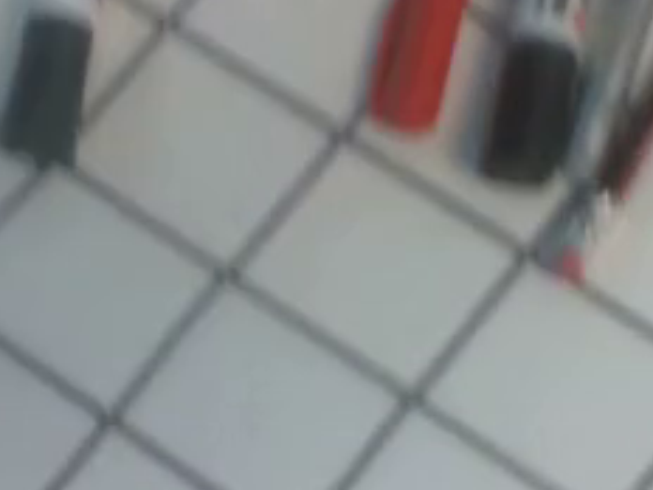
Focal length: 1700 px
Taking its longest dimension, the black cap at (x=539, y=80) measures about three centimetres.
The black cap at (x=539, y=80) appears at a camera distance of thirty-five centimetres.
